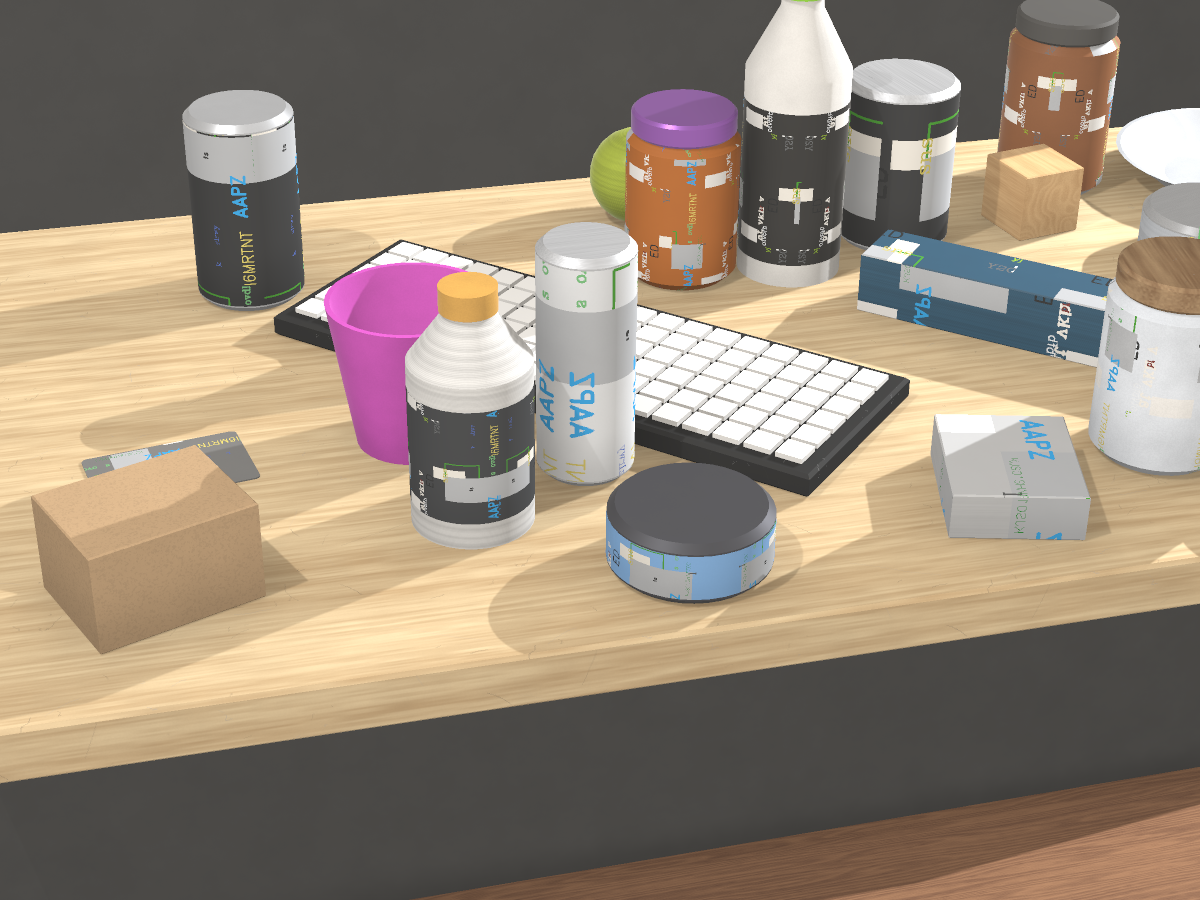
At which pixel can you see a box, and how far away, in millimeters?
(984,295), 1288 millimeters

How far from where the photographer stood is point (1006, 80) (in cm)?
147.5

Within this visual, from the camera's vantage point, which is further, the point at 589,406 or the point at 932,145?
the point at 932,145

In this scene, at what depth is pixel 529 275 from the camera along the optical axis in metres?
1.34

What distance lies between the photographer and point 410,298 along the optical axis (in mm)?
1198

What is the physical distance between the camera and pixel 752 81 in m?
1.31

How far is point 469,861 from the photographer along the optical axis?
2.03m

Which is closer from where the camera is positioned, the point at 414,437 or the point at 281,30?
the point at 414,437

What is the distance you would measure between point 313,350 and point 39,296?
19.2 centimetres

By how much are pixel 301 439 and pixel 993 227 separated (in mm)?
518

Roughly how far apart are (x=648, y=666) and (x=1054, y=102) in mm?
599

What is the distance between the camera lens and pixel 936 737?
6.890 ft

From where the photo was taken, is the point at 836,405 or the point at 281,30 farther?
the point at 281,30

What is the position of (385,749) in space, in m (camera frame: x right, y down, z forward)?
(-0.193, 0.269, 1.937)

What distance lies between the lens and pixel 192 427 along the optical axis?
3.947ft

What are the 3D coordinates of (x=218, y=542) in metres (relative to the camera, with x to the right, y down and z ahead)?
(-0.182, 0.044, 1.028)

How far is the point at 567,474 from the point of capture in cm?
114.6

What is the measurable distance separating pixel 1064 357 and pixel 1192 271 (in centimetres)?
16.1
